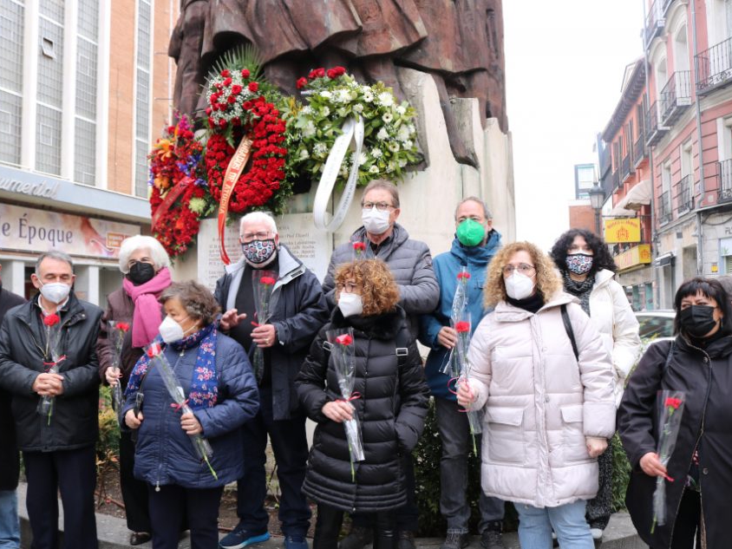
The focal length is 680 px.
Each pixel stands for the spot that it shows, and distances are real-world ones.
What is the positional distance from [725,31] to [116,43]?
19366mm

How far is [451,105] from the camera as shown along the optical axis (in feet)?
21.3

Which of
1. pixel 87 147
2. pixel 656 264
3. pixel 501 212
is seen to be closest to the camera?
pixel 501 212

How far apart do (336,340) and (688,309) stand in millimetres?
1607

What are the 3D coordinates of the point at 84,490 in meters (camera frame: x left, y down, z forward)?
(1.53, 1.17, 3.71)

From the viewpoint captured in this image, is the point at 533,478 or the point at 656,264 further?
the point at 656,264

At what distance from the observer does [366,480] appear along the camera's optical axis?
3.18 metres

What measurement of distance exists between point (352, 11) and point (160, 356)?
3.76 m

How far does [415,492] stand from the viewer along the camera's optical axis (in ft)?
12.7

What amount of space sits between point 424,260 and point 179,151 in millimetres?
3268

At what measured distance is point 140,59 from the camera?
24151 millimetres

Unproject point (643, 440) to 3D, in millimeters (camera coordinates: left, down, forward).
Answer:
(-1233, 735, 3003)

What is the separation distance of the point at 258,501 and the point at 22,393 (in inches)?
56.1

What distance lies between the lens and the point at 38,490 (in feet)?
12.1

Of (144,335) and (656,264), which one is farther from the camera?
(656,264)

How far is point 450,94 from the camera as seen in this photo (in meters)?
6.66

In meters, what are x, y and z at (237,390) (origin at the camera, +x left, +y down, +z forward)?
(0.64, 0.58, 3.37)

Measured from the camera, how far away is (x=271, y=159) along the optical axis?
555cm

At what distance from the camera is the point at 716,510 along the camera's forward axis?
112 inches

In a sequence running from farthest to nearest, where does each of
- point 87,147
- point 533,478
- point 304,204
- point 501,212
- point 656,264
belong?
point 656,264, point 87,147, point 501,212, point 304,204, point 533,478

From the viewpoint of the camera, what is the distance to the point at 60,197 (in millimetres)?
21023

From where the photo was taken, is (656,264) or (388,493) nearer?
(388,493)

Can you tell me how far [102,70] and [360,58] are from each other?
63.4 ft
